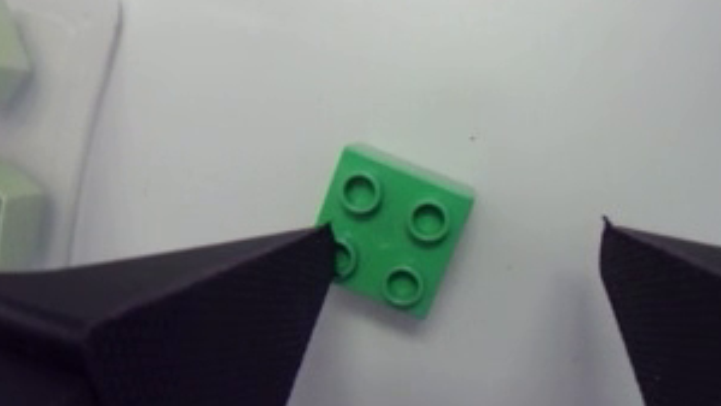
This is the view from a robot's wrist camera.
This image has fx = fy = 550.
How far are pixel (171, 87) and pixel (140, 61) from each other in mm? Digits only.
14
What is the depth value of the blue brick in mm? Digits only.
Blue brick not found.
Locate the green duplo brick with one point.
(397, 227)
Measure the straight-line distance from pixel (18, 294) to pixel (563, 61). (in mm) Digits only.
127
